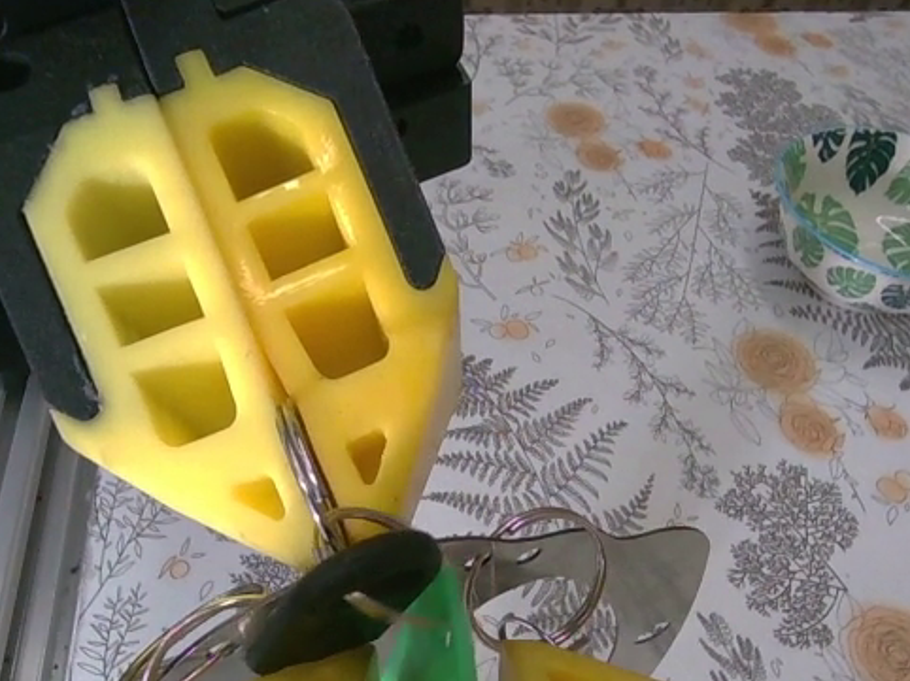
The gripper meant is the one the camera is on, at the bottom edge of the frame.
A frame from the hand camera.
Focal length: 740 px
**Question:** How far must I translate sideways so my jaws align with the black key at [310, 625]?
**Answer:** left 1.4 cm

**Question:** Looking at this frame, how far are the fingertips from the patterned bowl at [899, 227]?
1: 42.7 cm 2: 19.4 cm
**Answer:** 1

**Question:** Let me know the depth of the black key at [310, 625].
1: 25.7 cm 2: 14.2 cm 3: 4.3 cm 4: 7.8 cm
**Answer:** 4

